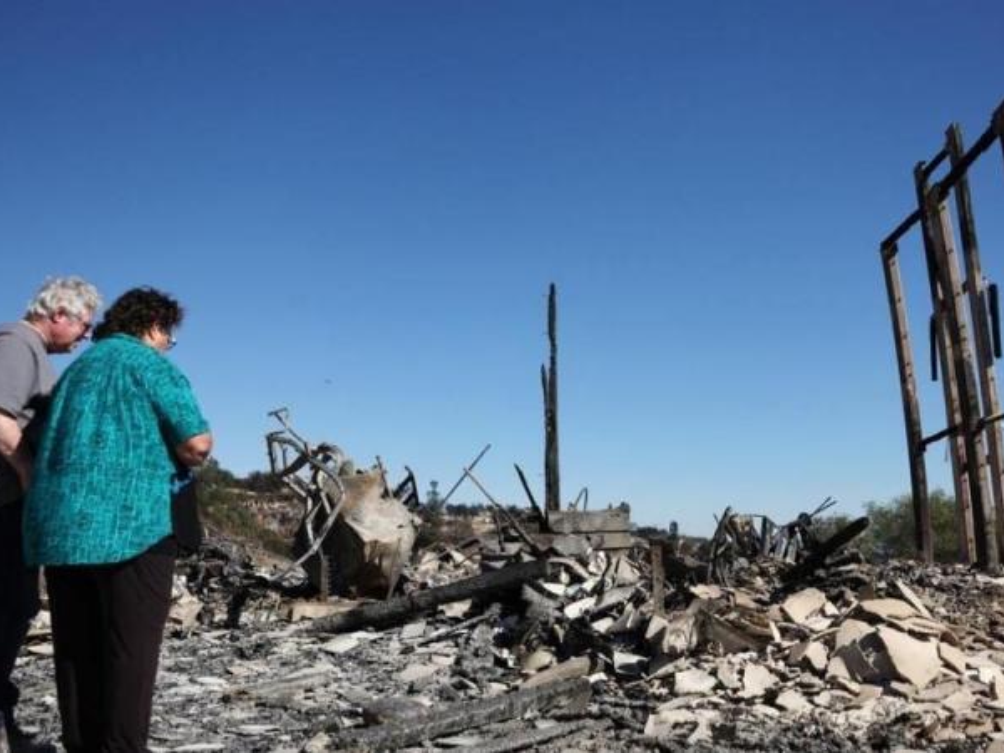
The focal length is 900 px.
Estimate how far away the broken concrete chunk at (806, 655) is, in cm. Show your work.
Opposite edges: (787, 659), (828, 659)
Actual size ≈ 22.9 cm
Apparent size = 828 - 787 = 41 px
Distance from the camera = focal length × actual size / apparent size = 900 × 22.9 / 41 = 502.7 cm
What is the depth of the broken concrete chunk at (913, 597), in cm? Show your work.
Opposite edges: (894, 579), (931, 619)
Actual size ≈ 33.7 cm
Apparent size = √((931 - 894)² + (619 - 579)²) = 54 px
Distance from the camera = focal length × actual size / apparent size = 900 × 33.7 / 54 = 561.7 cm
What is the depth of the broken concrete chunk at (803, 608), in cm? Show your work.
Opposite edges: (785, 616), (824, 592)
Actual size ≈ 29.4 cm
Apparent size = √((824 - 785)² + (616 - 592)²) = 46 px
Distance from the camera = focal length × actual size / apparent size = 900 × 29.4 / 46 = 575.2 cm
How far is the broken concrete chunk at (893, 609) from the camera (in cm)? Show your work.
Opposite edges: (859, 607), (917, 610)
Actual size ≈ 34.6 cm
Apparent size = √((917 - 859)² + (610 - 607)²) = 58 px
Distance from the camera = focal length × actual size / apparent size = 900 × 34.6 / 58 = 536.9 cm
